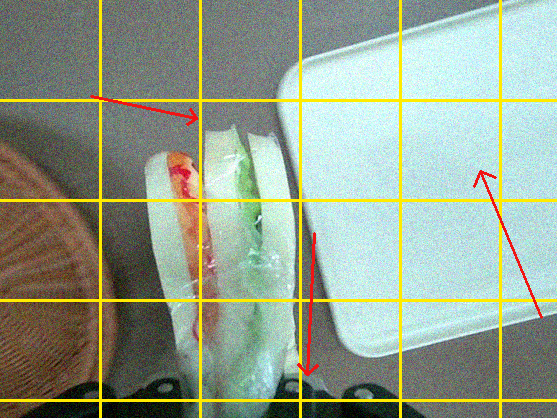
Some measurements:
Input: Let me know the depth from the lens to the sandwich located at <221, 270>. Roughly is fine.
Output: 13 cm.
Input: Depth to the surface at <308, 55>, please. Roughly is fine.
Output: 34 cm.
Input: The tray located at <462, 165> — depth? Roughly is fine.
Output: 35 cm.
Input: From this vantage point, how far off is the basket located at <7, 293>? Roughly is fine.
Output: 35 cm.
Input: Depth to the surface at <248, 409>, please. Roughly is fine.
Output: 11 cm.
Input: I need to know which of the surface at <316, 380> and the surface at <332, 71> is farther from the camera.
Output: The surface at <332, 71>.
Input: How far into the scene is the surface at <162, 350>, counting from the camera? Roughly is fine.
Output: 37 cm.
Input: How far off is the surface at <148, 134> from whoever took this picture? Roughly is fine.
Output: 34 cm.
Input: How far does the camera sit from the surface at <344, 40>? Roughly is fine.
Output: 33 cm.
